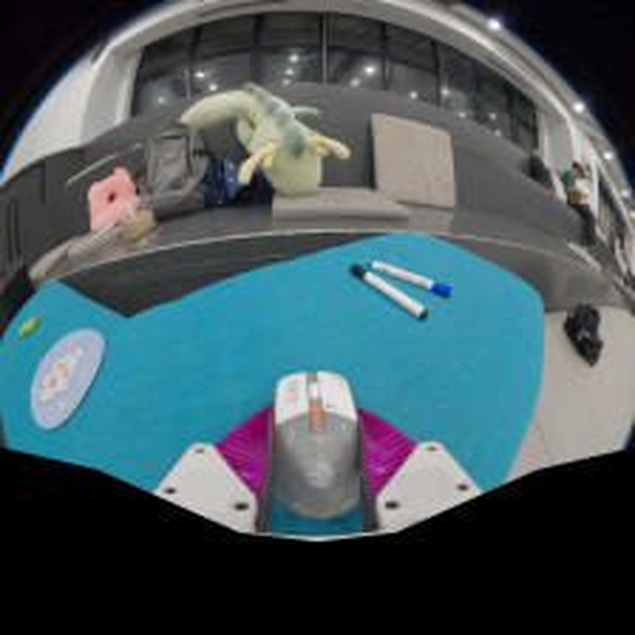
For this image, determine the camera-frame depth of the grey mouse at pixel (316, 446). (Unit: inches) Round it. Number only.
4
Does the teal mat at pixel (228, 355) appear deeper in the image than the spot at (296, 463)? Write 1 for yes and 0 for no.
1
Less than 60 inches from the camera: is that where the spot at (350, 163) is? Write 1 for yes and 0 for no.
1
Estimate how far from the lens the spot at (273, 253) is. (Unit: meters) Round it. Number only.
0.62
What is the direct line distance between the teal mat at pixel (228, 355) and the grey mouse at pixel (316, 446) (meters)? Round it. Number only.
0.17
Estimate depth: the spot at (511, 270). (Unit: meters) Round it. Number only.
0.77
